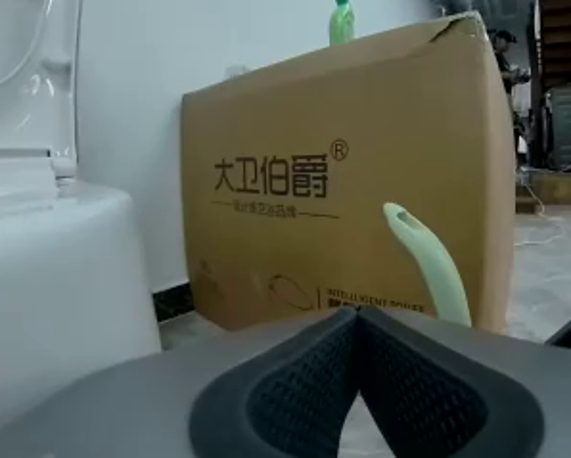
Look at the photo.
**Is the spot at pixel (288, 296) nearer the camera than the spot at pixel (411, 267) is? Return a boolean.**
False

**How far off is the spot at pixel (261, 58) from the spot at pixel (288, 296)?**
Roughly 85.1 cm.

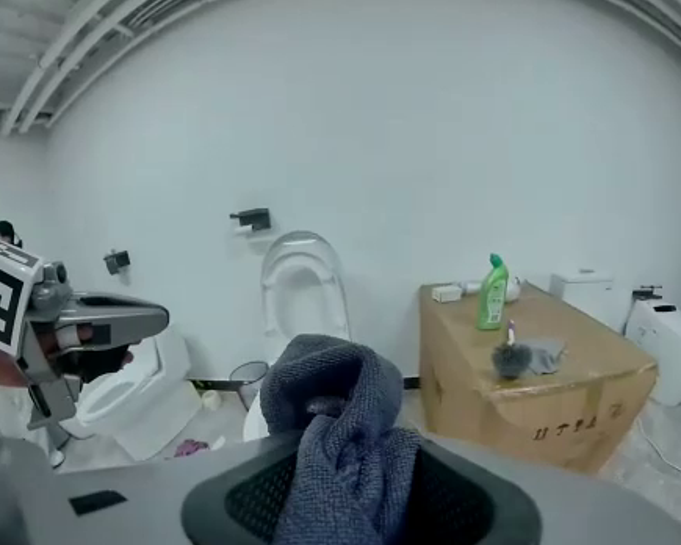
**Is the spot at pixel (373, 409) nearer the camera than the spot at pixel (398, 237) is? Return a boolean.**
True

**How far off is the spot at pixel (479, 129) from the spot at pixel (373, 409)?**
Roughly 127.4 cm.

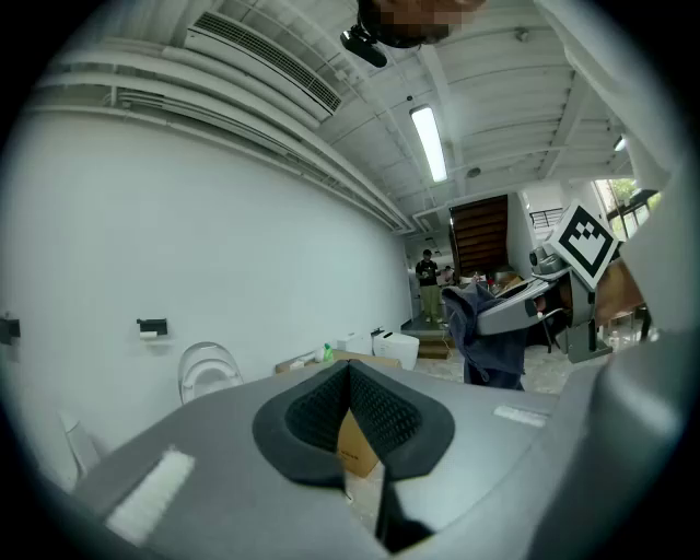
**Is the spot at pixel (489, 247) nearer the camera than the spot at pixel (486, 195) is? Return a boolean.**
False

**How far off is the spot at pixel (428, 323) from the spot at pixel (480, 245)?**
Roughly 230.9 cm.

